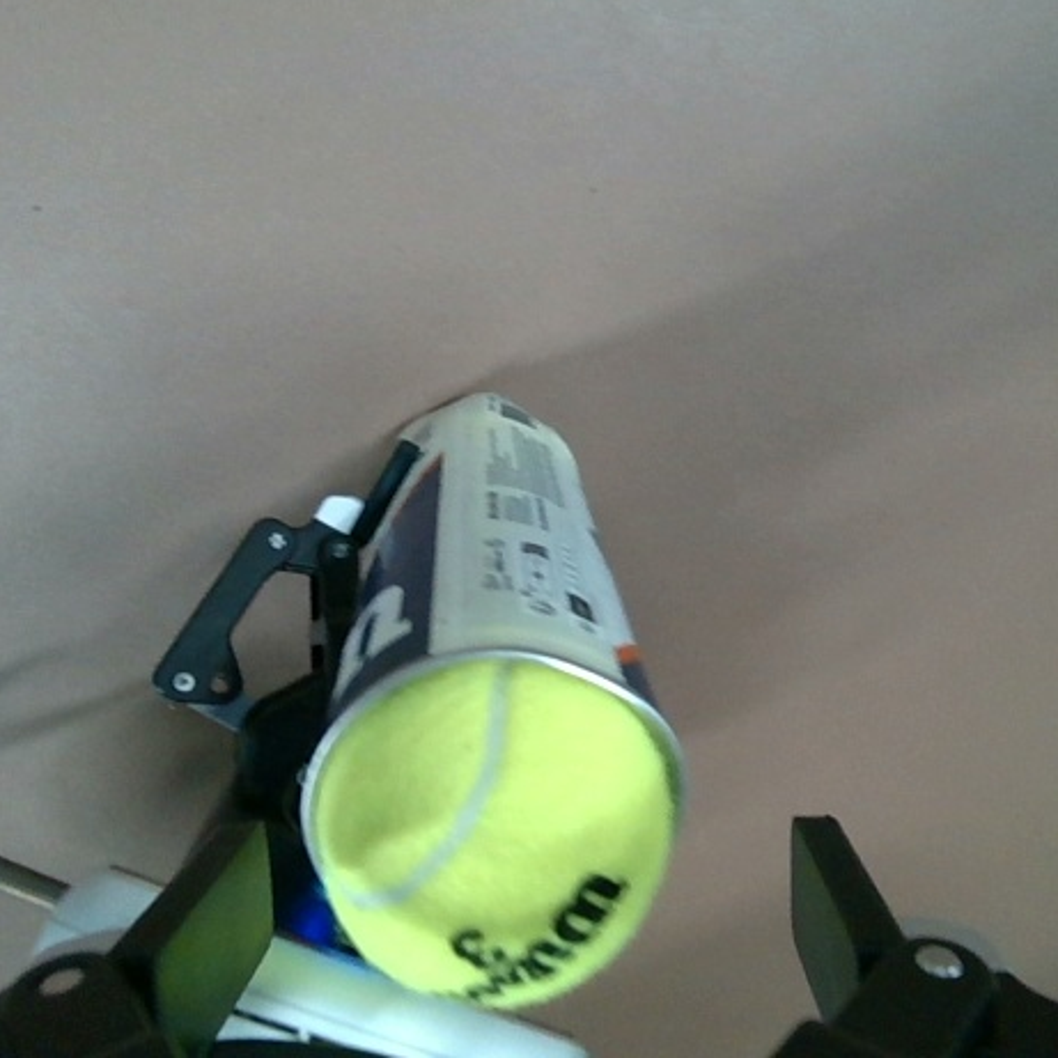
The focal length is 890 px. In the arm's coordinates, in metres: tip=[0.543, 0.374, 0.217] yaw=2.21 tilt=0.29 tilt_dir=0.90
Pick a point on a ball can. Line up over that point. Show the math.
Ball can: pixel (503, 563)
Spot straight below the gripper: (531, 834)
Offset right in the picture ≈ -0.003 m
Offset up in the picture ≈ 0.032 m
Picture right, in the arm's axes = (cos(yaw), sin(yaw)) = (cos(2.21), sin(2.21)) = (-0.597, 0.803)
Picture up, in the arm's axes = (-sin(yaw), cos(yaw)) = (-0.803, -0.597)
Move = offset right * picture right + offset up * picture up = -0.003 * (-0.597, 0.803) + 0.032 * (-0.803, -0.597) = (-0.024, -0.022) m
Goal = tip + move = (0.543, 0.374) + (-0.024, -0.022) = (0.519, 0.352) m
Distance to move = sqrt((-0.024)^2 + (-0.022)^2) = 0.033 m
Already lined up (within 0.02 m)? 0.033 >= 0.02, so no
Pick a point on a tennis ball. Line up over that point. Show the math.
Tennis ball: pixel (494, 825)
Spot straight below the gripper: (531, 834)
Offset right in the picture ≈ -0.006 m
Offset up in the picture ≈ 0.011 m
Picture right, in the arm's axes = (cos(yaw), sin(yaw)) = (cos(2.21), sin(2.21)) = (-0.597, 0.803)
Picture up, in the arm's axes = (-sin(yaw), cos(yaw)) = (-0.803, -0.597)
Move = offset right * picture right + offset up * picture up = -0.006 * (-0.597, 0.803) + 0.011 * (-0.803, -0.597) = (-0.005, -0.011) m
Goal = tip + move = (0.543, 0.374) + (-0.005, -0.011) = (0.538, 0.363) m
Distance to move = sqrt((-0.005)^2 + (-0.011)^2) = 0.012 m
Already lined up (within 0.02 m)? 0.012 < 0.02, so yes
